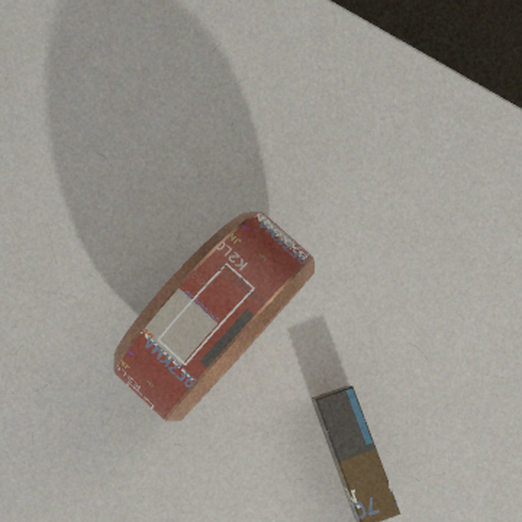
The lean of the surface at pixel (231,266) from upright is 69°.
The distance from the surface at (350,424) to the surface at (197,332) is 9 centimeters.
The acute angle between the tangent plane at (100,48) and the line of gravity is 90°.
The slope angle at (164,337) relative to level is 26°.
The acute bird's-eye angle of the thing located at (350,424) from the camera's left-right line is 70°.
